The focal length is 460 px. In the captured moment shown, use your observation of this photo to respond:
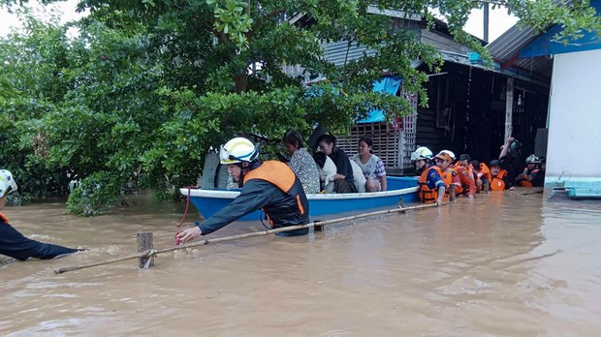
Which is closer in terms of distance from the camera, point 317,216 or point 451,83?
point 317,216

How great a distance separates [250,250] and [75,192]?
4.18 meters

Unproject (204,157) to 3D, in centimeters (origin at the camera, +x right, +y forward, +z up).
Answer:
(-164, 783, 19)

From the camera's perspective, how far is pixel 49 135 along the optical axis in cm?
707

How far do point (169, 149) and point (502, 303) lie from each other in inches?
181

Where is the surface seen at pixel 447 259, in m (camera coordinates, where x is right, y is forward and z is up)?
(1.47, 4.62, -0.91)

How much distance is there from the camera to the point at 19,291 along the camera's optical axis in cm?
375

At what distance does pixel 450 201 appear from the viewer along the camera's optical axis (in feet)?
31.4

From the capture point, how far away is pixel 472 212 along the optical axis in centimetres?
834

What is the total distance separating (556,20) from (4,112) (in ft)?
31.2

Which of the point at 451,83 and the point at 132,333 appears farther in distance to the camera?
the point at 451,83

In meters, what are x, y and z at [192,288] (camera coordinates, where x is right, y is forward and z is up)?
(-0.87, 3.73, -0.97)

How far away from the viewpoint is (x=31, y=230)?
673 cm

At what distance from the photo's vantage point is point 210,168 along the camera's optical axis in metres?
7.69

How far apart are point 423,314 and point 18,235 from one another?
12.6ft

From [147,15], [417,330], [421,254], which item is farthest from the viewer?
[147,15]

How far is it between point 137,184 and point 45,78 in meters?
2.89

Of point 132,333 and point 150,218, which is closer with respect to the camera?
point 132,333

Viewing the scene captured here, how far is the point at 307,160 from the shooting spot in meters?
6.85

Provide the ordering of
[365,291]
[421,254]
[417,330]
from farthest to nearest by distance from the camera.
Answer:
1. [421,254]
2. [365,291]
3. [417,330]

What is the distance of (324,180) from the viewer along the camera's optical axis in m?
7.92

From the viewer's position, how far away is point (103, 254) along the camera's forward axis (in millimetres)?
5129

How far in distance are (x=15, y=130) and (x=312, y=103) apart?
6.76m
